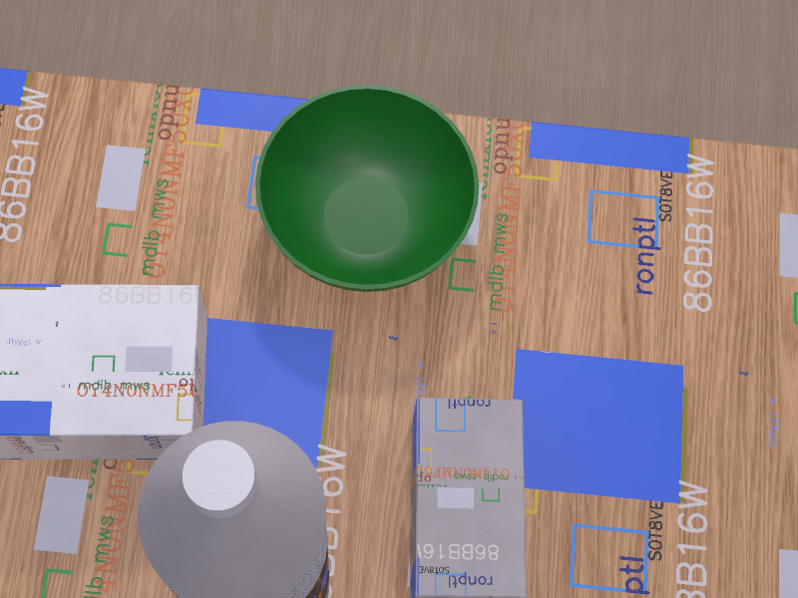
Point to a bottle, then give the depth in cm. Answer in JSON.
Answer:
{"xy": [235, 515], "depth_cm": 60.1}

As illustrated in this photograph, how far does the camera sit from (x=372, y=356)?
3.067 feet

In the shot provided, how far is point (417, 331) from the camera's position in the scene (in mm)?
942

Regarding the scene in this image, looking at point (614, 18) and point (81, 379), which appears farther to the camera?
point (614, 18)

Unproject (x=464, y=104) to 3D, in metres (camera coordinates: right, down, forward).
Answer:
(0.082, -0.245, 1.780)

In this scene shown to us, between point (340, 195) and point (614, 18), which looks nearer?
point (340, 195)

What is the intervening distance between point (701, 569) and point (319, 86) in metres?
1.030

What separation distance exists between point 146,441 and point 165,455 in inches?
7.90

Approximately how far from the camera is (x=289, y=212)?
3.112ft

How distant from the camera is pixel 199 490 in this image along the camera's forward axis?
58.6 centimetres

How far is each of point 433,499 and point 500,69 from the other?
1061 mm

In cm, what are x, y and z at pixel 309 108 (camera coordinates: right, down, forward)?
(-5.9, -12.7, 93.7)

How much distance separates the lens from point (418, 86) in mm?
1786

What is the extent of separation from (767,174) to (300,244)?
331 millimetres

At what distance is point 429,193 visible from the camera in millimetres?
964

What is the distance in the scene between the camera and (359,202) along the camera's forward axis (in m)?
0.967

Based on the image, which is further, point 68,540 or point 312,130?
point 312,130

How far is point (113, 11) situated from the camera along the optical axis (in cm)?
180.5
